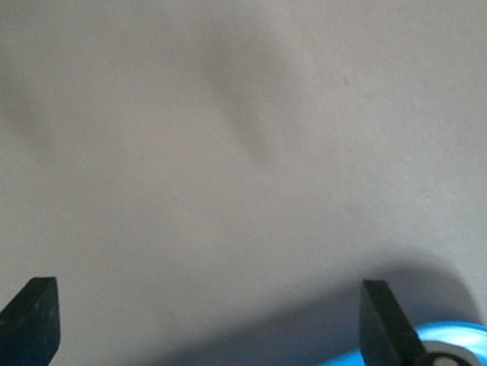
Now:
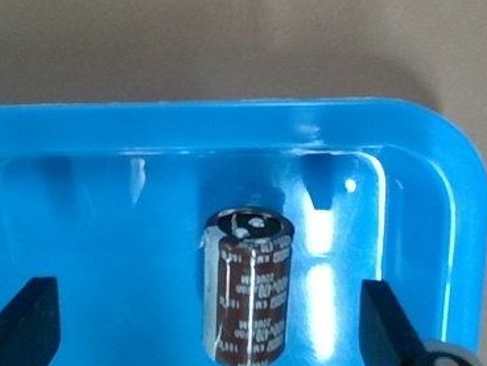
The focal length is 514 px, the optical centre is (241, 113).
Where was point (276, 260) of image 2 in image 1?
out of view
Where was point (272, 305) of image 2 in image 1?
out of view
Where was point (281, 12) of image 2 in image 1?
[326, 268]
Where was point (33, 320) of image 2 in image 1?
on the gripper
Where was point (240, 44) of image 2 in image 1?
[307, 297]
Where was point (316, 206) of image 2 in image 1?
out of view
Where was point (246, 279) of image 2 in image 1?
out of view
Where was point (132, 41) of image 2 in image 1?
[234, 323]
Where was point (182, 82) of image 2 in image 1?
[278, 335]
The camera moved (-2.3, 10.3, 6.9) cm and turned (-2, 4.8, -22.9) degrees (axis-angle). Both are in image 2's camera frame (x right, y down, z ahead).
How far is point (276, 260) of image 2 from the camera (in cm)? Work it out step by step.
Match in image 1: out of view, so can't triangulate
Depth by eye ≈ 16.1 cm
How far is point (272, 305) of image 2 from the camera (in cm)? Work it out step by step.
Match in image 1: out of view, so can't triangulate
Depth by eye ≈ 16.4 cm
